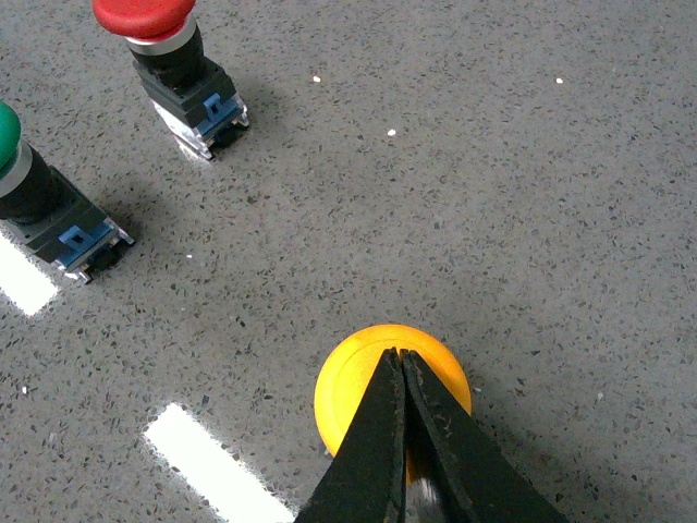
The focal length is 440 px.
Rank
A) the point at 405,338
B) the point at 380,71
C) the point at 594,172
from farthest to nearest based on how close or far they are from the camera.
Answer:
the point at 380,71 > the point at 594,172 > the point at 405,338

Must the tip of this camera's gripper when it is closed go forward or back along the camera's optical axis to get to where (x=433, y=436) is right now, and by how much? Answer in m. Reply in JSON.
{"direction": "back", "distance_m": 0.030}

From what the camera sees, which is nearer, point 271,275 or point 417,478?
point 417,478

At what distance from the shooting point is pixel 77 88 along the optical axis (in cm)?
24.1

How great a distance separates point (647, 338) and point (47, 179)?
0.813 ft

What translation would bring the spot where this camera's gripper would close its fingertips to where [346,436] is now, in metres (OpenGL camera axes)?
(-0.008, -0.005, 0.029)

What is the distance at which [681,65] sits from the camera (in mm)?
238

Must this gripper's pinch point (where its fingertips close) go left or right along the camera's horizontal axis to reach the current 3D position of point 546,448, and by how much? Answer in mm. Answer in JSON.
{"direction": "right", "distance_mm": 69}

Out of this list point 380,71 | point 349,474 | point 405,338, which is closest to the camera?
point 349,474

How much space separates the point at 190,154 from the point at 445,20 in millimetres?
168

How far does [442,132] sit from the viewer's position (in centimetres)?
22.5

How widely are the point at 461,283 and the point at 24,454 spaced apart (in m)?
0.194

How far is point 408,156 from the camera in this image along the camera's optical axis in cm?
21.9

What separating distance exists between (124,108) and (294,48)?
0.328 feet

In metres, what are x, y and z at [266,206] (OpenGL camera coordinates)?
(-0.040, 0.029, -0.210)

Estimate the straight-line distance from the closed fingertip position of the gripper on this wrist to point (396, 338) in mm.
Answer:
11

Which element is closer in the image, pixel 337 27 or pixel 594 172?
pixel 594 172

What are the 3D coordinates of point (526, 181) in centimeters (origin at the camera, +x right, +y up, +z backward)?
(8.7, 4.2, -21.3)

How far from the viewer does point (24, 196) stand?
0.151 m

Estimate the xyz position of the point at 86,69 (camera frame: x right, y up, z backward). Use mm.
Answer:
(-150, 113, -246)

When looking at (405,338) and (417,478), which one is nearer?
(417,478)

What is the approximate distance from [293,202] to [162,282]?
0.233 feet

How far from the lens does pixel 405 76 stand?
23.9 cm

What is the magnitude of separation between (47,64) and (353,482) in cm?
29.5

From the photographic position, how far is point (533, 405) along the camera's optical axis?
0.174 metres

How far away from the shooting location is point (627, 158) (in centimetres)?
21.6

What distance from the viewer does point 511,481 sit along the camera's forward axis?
6.1 centimetres
